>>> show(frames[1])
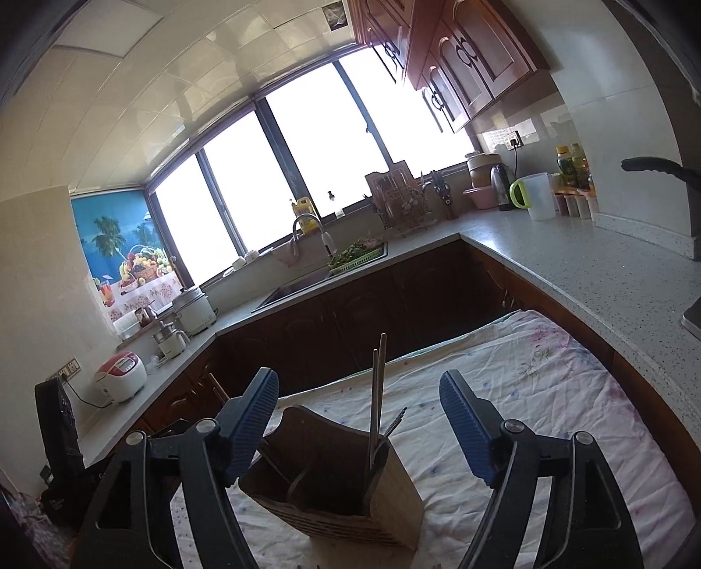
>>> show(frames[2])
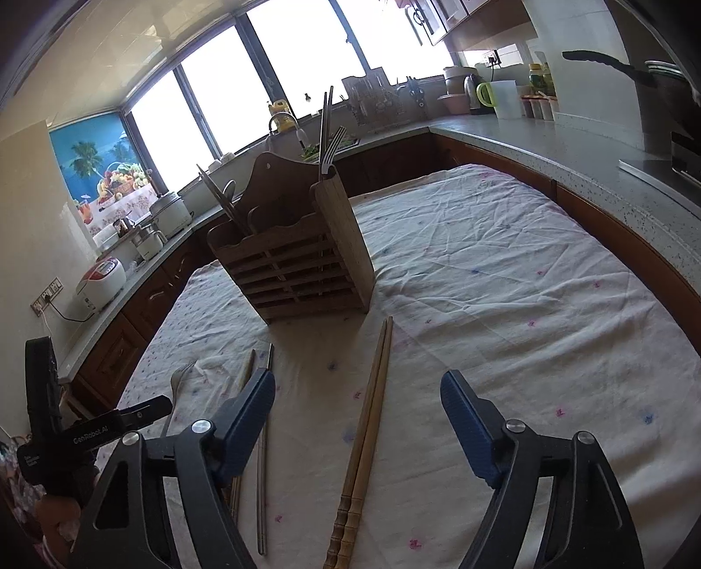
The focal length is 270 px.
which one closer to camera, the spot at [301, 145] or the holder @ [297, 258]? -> The holder @ [297, 258]
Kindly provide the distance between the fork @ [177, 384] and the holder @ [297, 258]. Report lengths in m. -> 0.24 m
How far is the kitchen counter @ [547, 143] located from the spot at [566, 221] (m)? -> 0.27 m
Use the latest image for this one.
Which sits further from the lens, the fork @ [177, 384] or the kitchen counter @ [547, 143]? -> The kitchen counter
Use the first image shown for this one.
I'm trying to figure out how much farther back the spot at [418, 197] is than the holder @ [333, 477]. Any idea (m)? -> 1.19 m
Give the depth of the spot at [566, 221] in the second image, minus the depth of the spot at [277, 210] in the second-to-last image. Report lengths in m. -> -1.66 m
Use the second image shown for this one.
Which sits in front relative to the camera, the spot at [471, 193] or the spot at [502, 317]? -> The spot at [502, 317]
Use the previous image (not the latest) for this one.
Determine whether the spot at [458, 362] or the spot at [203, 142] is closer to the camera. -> The spot at [458, 362]
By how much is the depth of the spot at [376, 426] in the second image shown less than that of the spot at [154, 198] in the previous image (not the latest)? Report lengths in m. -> 1.71 m
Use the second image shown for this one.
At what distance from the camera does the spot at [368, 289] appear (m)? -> 0.29 m
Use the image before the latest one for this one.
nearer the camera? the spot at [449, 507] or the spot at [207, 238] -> The spot at [449, 507]
